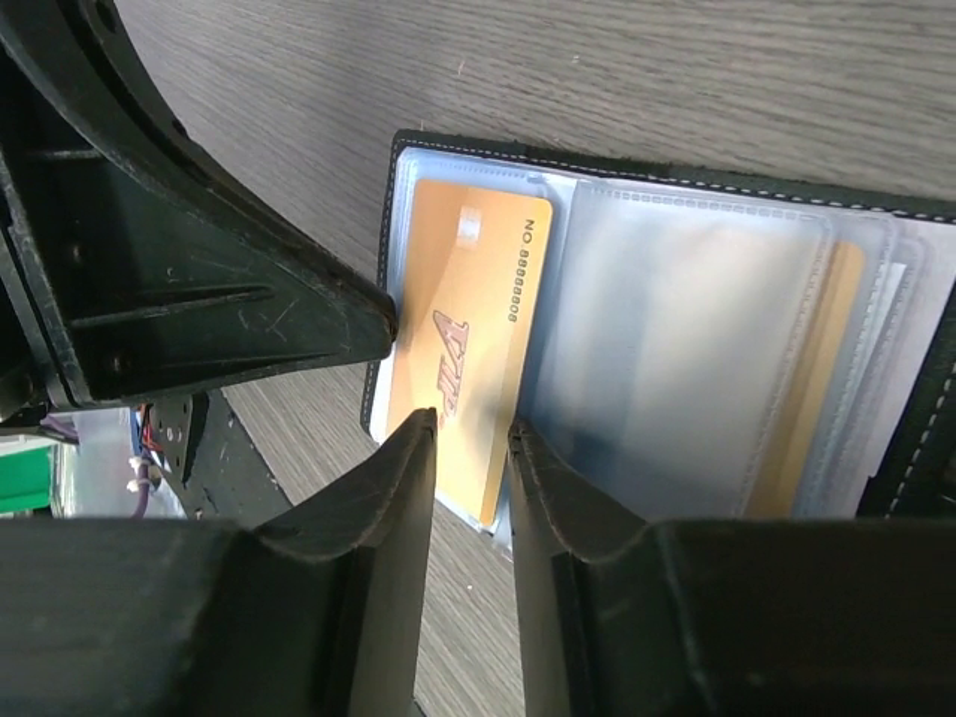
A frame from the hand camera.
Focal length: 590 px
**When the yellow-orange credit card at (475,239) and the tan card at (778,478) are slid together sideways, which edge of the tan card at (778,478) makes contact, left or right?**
left

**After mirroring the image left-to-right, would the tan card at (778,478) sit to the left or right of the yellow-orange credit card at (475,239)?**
left

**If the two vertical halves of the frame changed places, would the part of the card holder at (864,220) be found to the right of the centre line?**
no

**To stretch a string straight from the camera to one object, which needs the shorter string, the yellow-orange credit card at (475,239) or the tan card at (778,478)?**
the tan card

